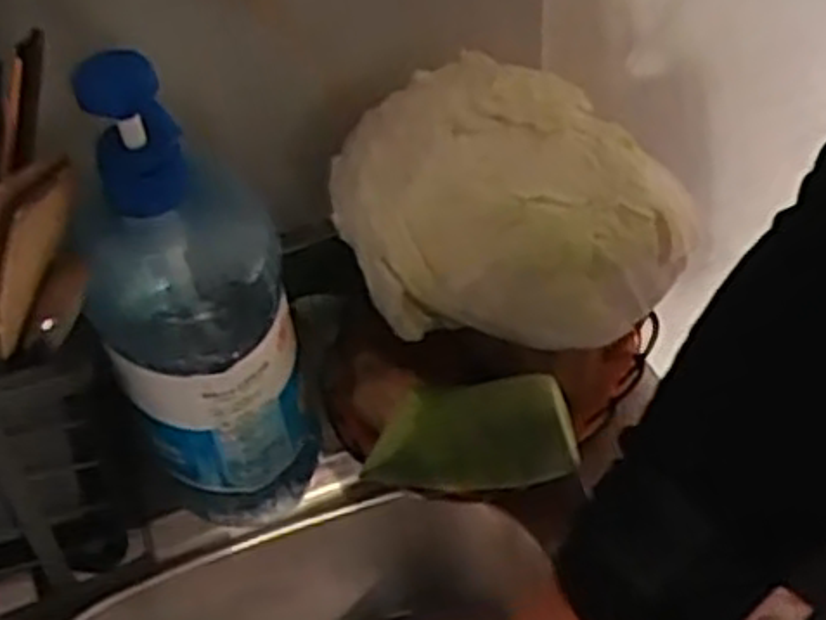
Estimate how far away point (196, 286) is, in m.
0.489
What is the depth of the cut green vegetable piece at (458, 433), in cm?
55.6
